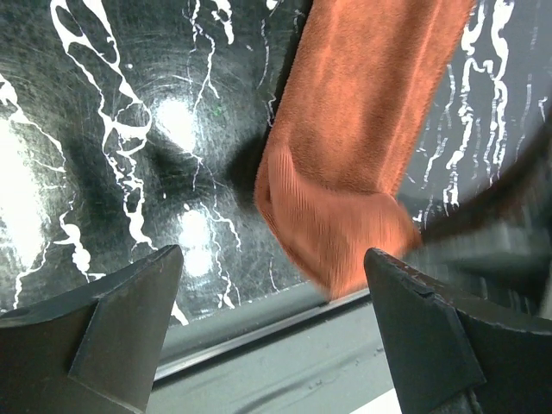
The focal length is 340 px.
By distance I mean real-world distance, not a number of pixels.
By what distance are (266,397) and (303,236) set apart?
16.8 cm

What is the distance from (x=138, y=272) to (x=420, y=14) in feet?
0.83

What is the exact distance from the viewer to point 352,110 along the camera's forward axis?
24.1cm

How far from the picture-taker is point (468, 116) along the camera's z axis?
30.9 cm

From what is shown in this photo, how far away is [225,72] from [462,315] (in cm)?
17.8

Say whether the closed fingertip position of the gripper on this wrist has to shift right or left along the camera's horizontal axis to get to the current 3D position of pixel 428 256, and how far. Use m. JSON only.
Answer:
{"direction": "right", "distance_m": 0.079}

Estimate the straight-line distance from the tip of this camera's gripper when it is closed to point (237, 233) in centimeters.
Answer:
8.4

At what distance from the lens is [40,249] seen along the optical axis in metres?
0.18

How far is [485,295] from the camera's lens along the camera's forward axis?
156 millimetres

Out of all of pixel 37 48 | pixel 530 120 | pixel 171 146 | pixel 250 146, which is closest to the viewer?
pixel 37 48

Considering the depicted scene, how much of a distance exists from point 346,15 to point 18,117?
7.82 inches

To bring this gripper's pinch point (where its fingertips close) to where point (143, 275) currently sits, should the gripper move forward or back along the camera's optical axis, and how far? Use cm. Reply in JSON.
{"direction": "back", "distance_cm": 4.5}

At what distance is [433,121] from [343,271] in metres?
0.18

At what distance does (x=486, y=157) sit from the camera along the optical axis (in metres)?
0.34

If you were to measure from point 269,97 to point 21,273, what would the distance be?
0.566ft

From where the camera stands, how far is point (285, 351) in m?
0.28

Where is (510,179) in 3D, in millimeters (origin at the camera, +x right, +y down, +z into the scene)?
(102, -13, 146)

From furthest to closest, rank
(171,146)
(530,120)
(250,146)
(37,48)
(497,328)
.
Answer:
(530,120), (250,146), (171,146), (37,48), (497,328)

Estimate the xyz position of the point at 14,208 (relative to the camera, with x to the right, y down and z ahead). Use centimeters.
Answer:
(-13.2, -0.1, 16.7)

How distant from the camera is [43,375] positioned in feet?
0.20

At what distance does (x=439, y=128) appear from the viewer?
0.967 feet

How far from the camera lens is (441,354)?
8.3 centimetres

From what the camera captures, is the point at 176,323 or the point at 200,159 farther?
the point at 176,323

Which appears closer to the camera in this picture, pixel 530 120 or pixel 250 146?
pixel 250 146

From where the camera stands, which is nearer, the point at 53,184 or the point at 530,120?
the point at 53,184

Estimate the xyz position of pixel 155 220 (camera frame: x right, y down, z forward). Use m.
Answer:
(-0.073, 0.006, 0.202)

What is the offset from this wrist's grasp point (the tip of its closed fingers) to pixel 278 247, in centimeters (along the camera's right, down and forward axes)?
(0.3, 0.8, 9.9)
